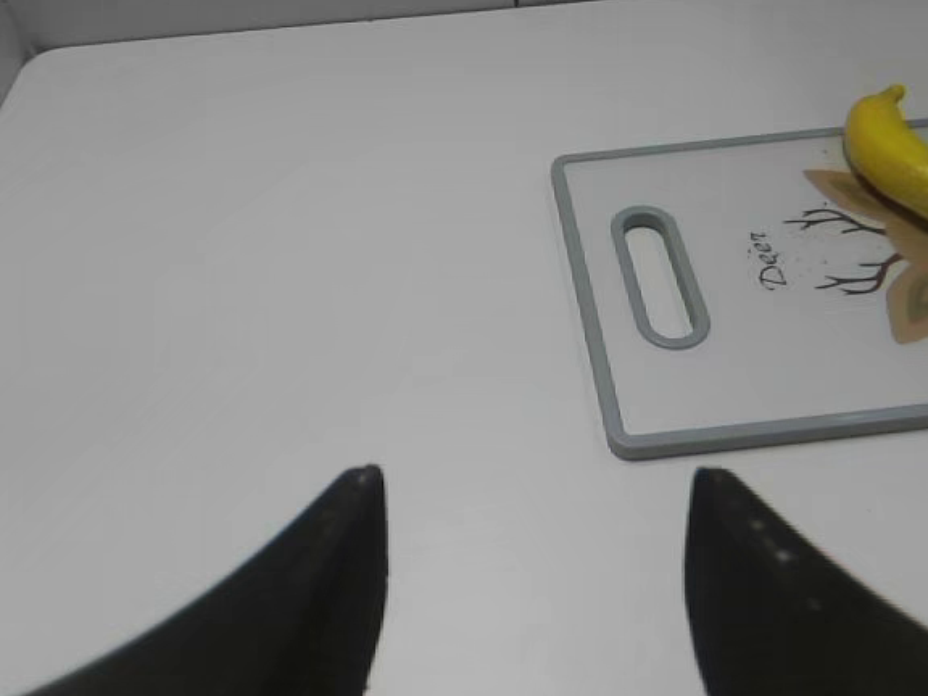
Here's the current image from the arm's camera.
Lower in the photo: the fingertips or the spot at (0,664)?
In the photo, the spot at (0,664) appears lower than the fingertips.
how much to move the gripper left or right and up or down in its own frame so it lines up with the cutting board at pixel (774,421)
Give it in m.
Move 0.120 meters to the right and 0.111 meters down.
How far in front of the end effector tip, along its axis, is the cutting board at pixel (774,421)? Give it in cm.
That'd be 24.5 centimeters.
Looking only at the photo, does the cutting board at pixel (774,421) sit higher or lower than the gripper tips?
In the photo, the cutting board at pixel (774,421) appears higher than the gripper tips.
